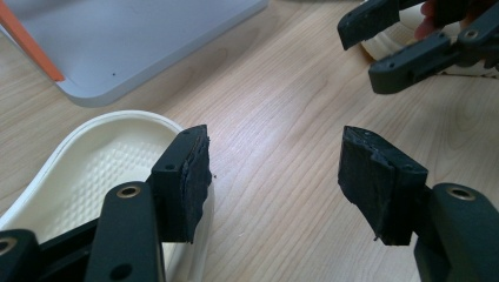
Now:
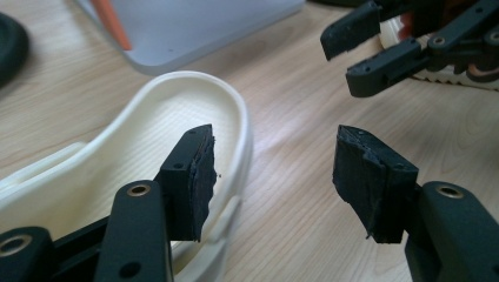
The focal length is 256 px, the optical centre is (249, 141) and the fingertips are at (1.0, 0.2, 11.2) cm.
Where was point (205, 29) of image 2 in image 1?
[154, 43]
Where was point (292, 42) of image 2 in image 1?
[259, 46]
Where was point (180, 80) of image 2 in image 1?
[114, 123]
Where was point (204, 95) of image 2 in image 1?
[148, 136]
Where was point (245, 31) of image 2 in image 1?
[203, 39]
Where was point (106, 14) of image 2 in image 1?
[19, 38]
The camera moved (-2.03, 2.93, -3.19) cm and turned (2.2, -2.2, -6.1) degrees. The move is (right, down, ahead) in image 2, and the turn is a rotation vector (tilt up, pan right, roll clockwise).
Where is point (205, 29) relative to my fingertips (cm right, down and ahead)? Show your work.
Match in image 1: (154, 43)
Lens distortion: small
Without the rotation = (154, 43) rotated by (-2.2, 2.2, 6.1) degrees = (176, 47)
Shift in x = 176 - 205 = -29 px
Pixels from centre = 176 - 249 = -73 px
Depth = (focal length * move right - pixels from centre * move ahead) / shift = (256 * (-2.03) - (-73) * (-3.19)) / (-29) = (-519.68 - 232.87) / (-29) = -752.55 / (-29) = 25.9 cm
Right of the camera = (x - centre x) * depth / focal length = (205 - 249) * 25.9 / 256 = -4.5 cm
Down from the camera = (y - centre y) * depth / focal length = (29 - 141) * 25.9 / 256 = -11.3 cm
Offset = (right, down, depth) - fingertips = (-4.5, -11.3, 25.9) - (1.0, 0.2, 11.2) = (-5.5, -11.5, 14.7) cm
Is that point where the fingertips would close? no
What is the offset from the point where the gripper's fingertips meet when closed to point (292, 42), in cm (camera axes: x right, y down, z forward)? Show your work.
Match in image 1: (259, 46)
Lens distortion: small
Without the rotation = (259, 46) rotated by (-2.2, 2.2, 6.1) degrees = (278, 59)
Shift in y = 59 - 42 = 17 px
Pixels from centre = 59 - 141 = -82 px
Depth = (focal length * move down - pixels from centre * move ahead) / shift = (256 * 2.93 - (-82) * (-3.19)) / 17 = (750.08 - 261.58) / 17 = 488.5 / 17 = 28.7 cm
Right of the camera = (x - centre x) * depth / focal length = (292 - 249) * 28.7 / 256 = 4.8 cm
Down from the camera = (y - centre y) * depth / focal length = (42 - 141) * 28.7 / 256 = -11.1 cm
Offset = (right, down, depth) - fingertips = (4.8, -11.1, 28.7) - (1.0, 0.2, 11.2) = (3.8, -11.3, 17.5) cm
Is that point where the fingertips would close? no
